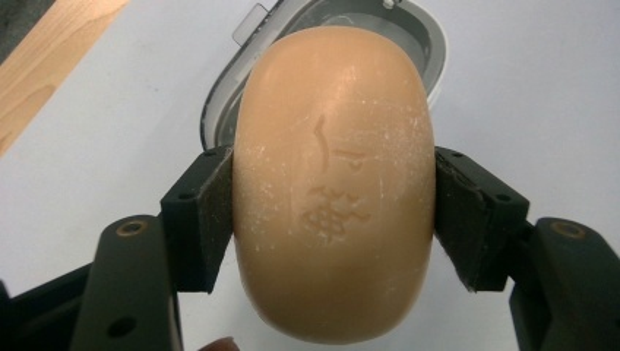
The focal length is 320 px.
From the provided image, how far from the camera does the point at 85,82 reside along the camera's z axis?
0.21 meters

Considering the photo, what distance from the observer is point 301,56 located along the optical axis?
0.08 m

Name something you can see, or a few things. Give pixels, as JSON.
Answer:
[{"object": "dish", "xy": [220, 110]}]

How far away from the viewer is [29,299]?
6.3cm

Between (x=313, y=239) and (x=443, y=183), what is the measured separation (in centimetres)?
4.1

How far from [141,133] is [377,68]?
6.92 inches

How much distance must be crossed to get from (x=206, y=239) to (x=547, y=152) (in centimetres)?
21.0

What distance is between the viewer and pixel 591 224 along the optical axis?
0.19 meters

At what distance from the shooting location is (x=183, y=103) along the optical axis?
204 mm

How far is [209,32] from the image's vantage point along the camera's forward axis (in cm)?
20.9

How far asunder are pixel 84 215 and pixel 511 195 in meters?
0.23

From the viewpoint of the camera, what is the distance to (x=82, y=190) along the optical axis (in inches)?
7.85

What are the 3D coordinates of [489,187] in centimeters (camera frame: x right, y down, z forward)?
(4.3, 0.3, 7.6)

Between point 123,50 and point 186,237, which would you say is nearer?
point 186,237

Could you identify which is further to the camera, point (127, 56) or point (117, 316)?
point (127, 56)

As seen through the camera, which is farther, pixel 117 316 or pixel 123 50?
pixel 123 50

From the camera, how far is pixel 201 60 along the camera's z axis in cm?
20.7

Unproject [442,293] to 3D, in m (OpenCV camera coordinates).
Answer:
(0.079, 0.070, 0.188)
